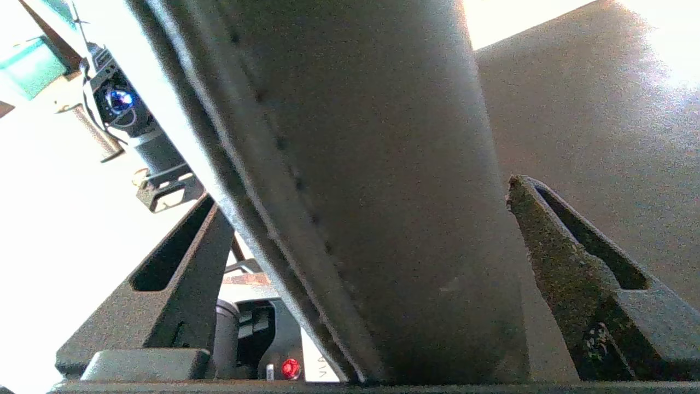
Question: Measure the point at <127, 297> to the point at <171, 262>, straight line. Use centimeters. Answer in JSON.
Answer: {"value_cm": 1.6}

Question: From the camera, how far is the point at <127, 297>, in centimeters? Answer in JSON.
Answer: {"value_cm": 7.2}

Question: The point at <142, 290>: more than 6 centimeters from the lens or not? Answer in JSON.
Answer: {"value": true}

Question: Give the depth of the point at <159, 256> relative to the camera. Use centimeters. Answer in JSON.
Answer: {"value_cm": 8.5}

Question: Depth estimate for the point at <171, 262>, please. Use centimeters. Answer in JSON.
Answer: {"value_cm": 8.7}

